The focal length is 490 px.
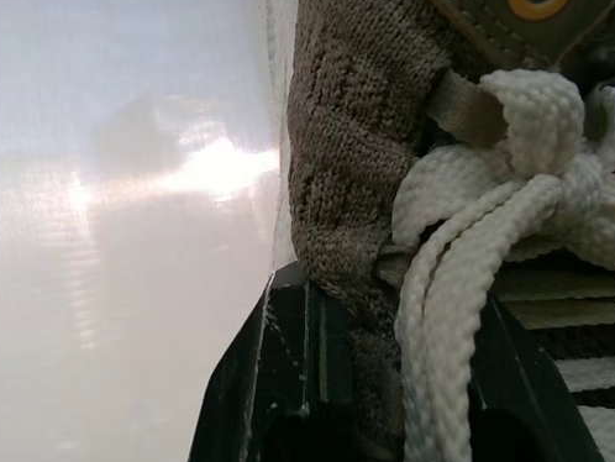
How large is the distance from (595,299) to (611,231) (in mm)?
15

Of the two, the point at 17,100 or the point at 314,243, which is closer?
the point at 314,243

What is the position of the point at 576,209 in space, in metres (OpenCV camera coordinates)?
(0.039, -0.003, 0.070)

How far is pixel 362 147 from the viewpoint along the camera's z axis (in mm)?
78

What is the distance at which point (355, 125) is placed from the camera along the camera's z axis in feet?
0.254

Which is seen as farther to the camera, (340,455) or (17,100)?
(17,100)

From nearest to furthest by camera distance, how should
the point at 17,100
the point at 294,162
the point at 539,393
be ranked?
the point at 539,393 < the point at 294,162 < the point at 17,100

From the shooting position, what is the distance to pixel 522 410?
0.057 meters

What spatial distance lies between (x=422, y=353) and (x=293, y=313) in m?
0.020

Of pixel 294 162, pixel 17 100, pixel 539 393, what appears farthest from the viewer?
pixel 17 100

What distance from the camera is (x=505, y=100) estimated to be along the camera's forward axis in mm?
67

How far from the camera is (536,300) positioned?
8.3cm

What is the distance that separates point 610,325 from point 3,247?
507 mm

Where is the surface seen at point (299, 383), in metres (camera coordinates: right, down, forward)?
(-0.001, 0.020, 0.062)

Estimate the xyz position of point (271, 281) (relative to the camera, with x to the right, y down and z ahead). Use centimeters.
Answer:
(-0.6, 0.8, 8.1)

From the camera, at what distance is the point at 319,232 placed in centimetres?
8.1

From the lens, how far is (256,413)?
0.061 m

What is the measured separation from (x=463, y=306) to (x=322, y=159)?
0.032m

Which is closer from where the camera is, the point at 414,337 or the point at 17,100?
the point at 414,337

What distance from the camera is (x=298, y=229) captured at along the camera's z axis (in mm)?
82

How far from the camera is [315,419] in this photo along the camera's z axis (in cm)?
6.0

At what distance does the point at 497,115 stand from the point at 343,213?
2.8 centimetres
